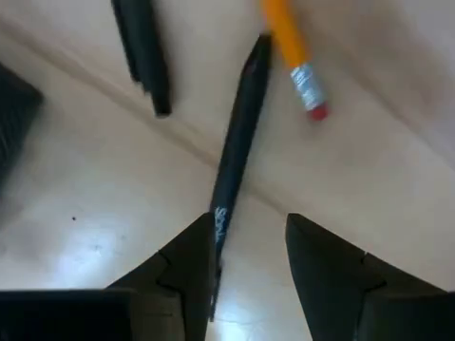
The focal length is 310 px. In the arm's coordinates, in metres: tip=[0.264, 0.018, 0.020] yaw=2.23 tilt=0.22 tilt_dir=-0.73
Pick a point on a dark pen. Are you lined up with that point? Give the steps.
Dark pen: at (236, 170)
Spot straight below the gripper: (259, 198)
Gap right in the image: about -0.010 m
Gap up in the image: about 0.014 m
Image right, in the arm's axes = (cos(yaw), sin(yaw)) = (cos(2.23), sin(2.23)) = (-0.612, 0.790)
Image up, in the arm's axes = (-sin(yaw), cos(yaw)) = (-0.790, -0.612)
Move = gap right * image right + gap up * image up = -0.010 * (-0.612, 0.790) + 0.014 * (-0.790, -0.612) = (-0.005, -0.016) m
New position = tip + move = (0.264, 0.018) + (-0.005, -0.016) = (0.259, 0.002) m
Distance to move = sqrt((-0.005)^2 + (-0.016)^2) = 0.017 m
Lined up (within 0.02 m)? 0.017 < 0.02, so yes
